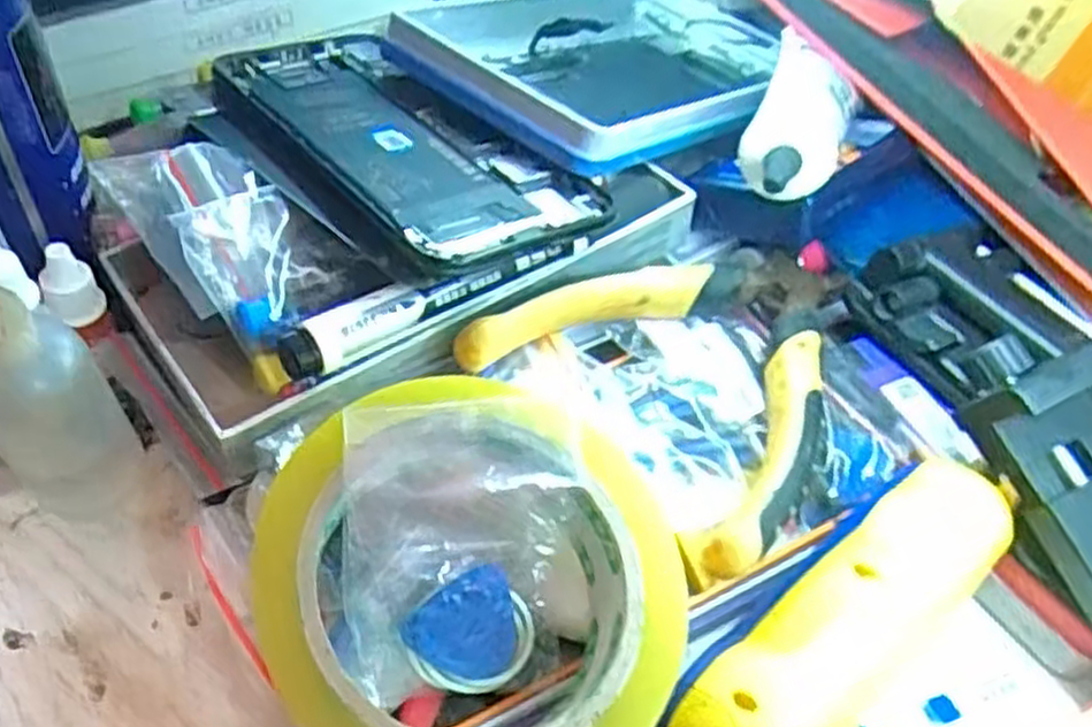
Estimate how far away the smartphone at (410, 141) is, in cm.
29.2
